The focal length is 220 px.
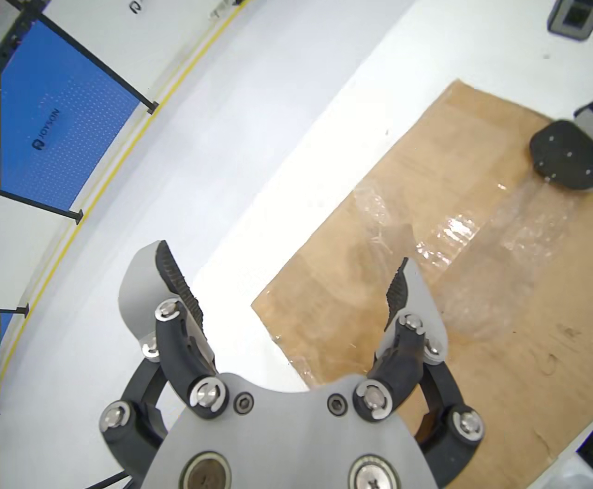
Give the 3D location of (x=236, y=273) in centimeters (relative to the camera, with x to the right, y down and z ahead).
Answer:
(-10.2, 4.9, 44.0)

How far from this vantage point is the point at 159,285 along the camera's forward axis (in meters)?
0.089

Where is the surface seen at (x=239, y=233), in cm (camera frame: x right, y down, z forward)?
(-10.1, -3.2, 46.4)

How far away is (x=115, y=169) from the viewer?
224.4 cm

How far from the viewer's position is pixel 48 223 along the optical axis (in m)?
2.206

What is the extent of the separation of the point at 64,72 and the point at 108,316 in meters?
2.054

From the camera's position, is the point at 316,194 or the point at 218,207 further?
the point at 218,207

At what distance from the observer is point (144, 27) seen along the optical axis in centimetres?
181.0

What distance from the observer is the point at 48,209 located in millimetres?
2106

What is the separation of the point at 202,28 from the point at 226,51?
1.829ft

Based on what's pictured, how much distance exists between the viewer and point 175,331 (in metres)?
0.074

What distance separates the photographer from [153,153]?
199.8 centimetres

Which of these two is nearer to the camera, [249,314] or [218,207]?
[249,314]

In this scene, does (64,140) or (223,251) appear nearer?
(223,251)

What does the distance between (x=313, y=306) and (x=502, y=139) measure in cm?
21.7

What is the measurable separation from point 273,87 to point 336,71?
0.454 metres

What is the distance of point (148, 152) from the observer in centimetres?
203.8

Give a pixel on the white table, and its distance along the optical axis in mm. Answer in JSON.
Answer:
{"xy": [296, 153], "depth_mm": 461}
